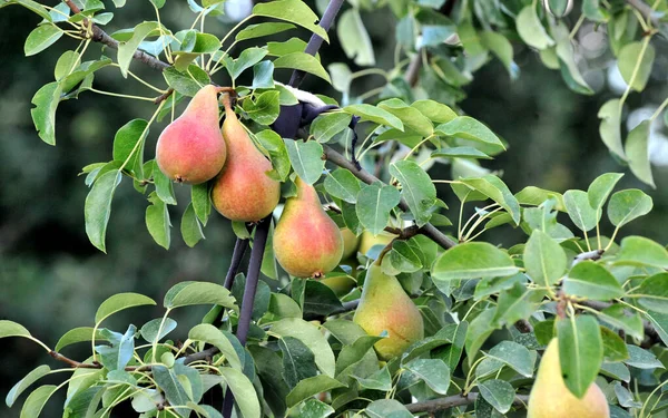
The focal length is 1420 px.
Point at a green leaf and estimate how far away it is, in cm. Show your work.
Position in the image: (473, 262)
Endpoints: (432, 266), (511, 260)
Span in the image = sqrt((511 - 432)^2 + (266 - 260)^2) = 79 px
Physical span: about 6.3 cm
Depth = focal length * physical span / span in the image = 1420 * 6.3 / 79 = 113.2 cm
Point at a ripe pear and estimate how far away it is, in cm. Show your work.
Position in the image: (243, 176)
Endpoints: (227, 97), (252, 221)
Span in the image = sqrt((252 - 227)^2 + (221 - 97)^2) = 126 px
Physical span: about 11.6 cm
Depth = focal length * physical span / span in the image = 1420 * 11.6 / 126 = 130.7 cm
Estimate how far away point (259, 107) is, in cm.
130.9
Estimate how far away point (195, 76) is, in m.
1.321
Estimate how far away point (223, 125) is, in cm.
133.3
